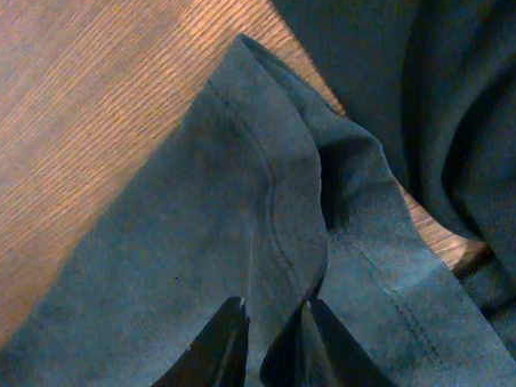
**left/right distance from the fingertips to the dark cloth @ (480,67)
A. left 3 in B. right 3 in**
B

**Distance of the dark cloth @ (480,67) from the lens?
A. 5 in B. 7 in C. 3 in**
A

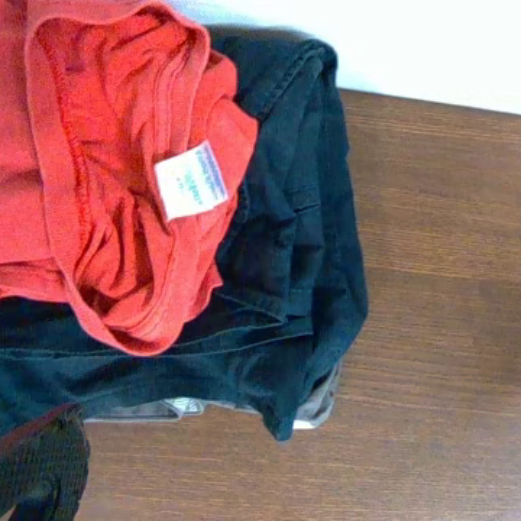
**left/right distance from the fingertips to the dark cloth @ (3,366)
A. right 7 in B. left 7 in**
B

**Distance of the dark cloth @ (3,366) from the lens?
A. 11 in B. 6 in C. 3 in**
A

